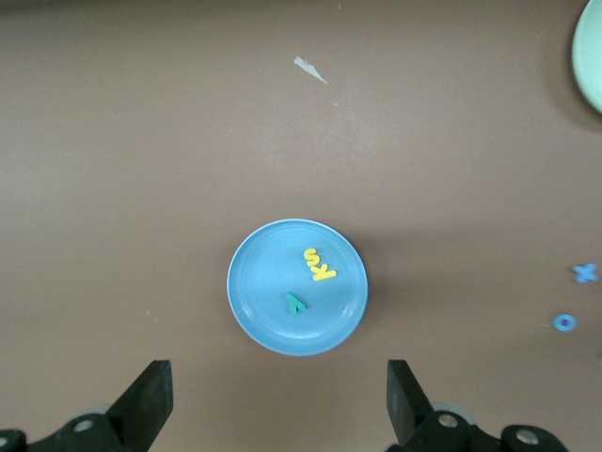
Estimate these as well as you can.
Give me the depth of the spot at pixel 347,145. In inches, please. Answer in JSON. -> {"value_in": 19.6}
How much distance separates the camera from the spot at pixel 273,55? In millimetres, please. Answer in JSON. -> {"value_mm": 489}
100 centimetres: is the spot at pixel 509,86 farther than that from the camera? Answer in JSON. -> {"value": false}
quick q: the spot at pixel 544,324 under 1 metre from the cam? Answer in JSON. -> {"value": true}
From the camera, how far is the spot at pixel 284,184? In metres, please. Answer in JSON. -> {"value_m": 0.512}
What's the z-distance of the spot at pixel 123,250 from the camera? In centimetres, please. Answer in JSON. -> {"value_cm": 54.6}
